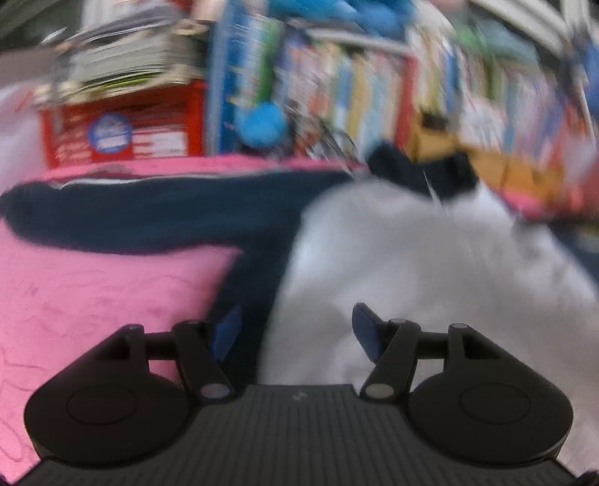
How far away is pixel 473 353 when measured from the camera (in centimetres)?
7.5

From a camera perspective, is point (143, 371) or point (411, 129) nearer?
point (143, 371)

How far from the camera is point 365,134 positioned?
487 mm

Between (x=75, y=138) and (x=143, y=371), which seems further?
(x=75, y=138)

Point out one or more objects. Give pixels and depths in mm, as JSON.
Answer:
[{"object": "pink cloth", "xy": [93, 292], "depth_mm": 170}, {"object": "red basket", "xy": [124, 131], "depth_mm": 386}]

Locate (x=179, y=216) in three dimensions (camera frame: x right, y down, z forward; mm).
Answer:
(-121, -26, 261)

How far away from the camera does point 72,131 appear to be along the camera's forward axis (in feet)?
1.196

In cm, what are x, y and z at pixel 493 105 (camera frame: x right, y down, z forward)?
(43.5, -30.7, 45.8)

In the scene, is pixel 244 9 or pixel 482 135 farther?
pixel 482 135

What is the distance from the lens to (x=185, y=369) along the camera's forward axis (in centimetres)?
6.7

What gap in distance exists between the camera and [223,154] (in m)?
0.445

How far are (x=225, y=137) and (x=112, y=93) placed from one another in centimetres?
20.4

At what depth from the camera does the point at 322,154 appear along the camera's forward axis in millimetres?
458

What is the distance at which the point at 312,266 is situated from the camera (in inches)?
8.30

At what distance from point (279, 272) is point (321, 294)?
0.117 ft

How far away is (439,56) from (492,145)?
21.4 cm

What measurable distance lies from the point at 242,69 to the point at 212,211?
26.6 cm

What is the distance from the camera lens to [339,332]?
0.518ft
